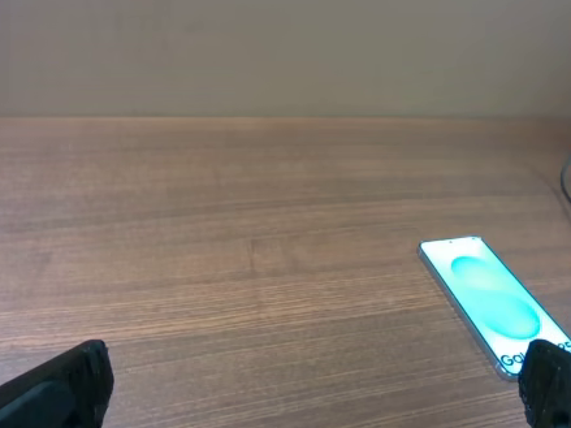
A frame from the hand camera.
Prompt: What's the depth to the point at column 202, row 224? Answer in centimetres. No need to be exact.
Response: 40 cm

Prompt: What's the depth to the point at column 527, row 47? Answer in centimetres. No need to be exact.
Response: 63 cm

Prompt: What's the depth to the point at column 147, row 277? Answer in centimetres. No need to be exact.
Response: 34 cm

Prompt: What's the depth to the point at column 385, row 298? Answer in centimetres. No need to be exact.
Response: 34 cm

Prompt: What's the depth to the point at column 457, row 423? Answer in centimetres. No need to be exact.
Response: 25 cm

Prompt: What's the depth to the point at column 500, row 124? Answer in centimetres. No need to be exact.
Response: 67 cm

